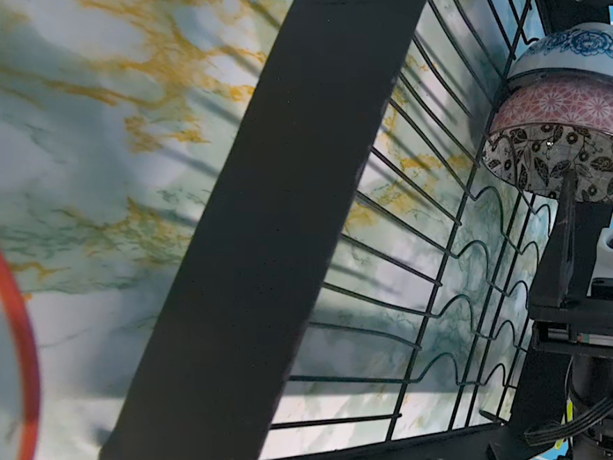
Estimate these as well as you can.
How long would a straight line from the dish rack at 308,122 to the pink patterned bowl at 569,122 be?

around 6.8 inches

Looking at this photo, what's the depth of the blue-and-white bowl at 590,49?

around 9.4 inches

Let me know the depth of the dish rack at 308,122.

around 5.5 inches

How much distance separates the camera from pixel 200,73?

around 6.5 inches

